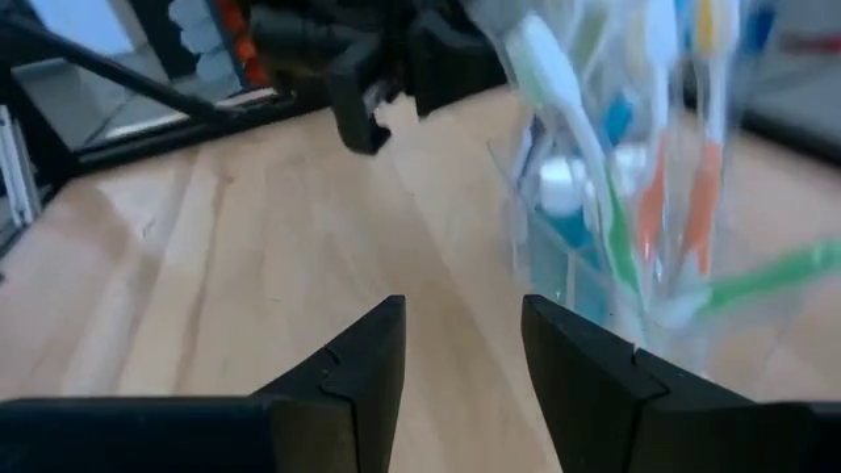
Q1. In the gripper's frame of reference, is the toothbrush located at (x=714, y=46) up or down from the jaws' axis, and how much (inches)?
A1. Up by 2.7 inches.

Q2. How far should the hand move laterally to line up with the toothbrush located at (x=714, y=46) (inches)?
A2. Right by 4.4 inches.

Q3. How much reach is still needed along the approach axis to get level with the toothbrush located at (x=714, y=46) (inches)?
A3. Approx. 3.8 inches.

